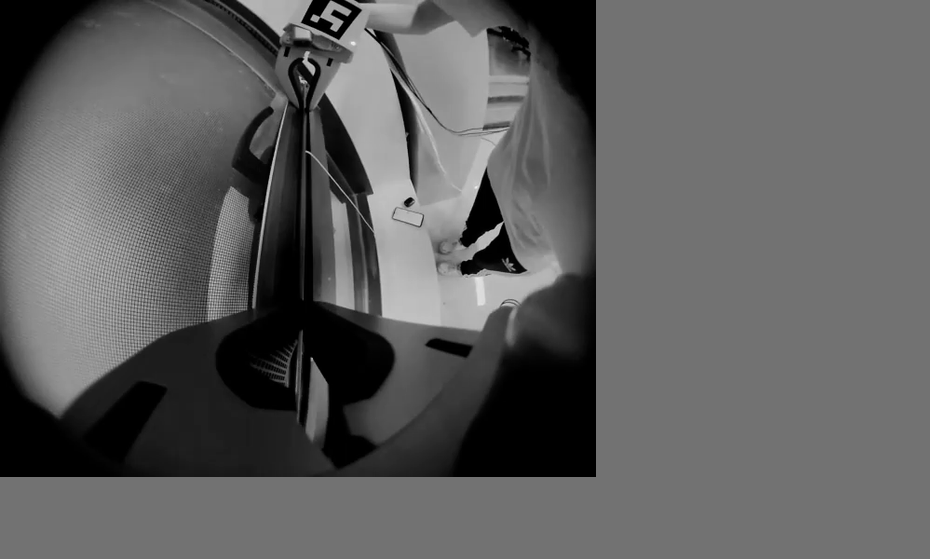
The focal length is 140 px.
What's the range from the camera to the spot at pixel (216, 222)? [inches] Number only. 5.4
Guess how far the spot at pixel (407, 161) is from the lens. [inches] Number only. 24.2
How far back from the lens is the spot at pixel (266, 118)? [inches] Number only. 6.8
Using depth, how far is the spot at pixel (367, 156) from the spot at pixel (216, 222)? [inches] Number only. 30.5
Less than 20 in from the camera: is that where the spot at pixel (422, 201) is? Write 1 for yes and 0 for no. 0
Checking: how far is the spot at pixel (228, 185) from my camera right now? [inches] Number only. 5.9
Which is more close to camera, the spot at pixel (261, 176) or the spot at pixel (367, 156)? spot at pixel (261, 176)
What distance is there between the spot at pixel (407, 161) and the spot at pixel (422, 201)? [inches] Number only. 17.2
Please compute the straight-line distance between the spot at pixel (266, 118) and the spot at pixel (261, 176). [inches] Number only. 3.9
